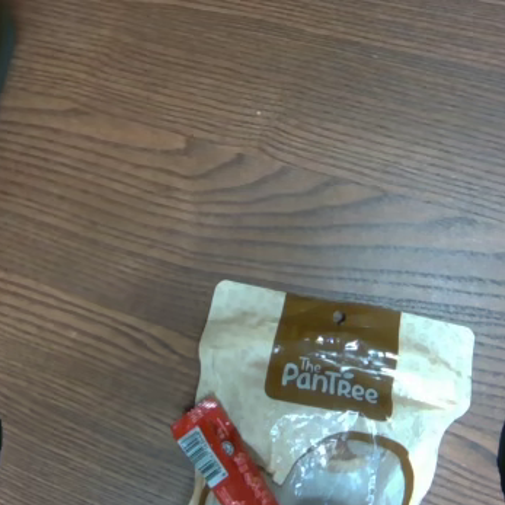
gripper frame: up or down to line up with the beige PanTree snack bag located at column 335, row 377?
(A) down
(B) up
A
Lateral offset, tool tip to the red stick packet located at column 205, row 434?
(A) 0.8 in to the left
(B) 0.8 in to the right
A
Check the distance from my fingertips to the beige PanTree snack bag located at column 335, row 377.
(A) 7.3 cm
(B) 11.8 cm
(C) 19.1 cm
C
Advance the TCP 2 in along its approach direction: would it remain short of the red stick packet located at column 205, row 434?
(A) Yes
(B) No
A
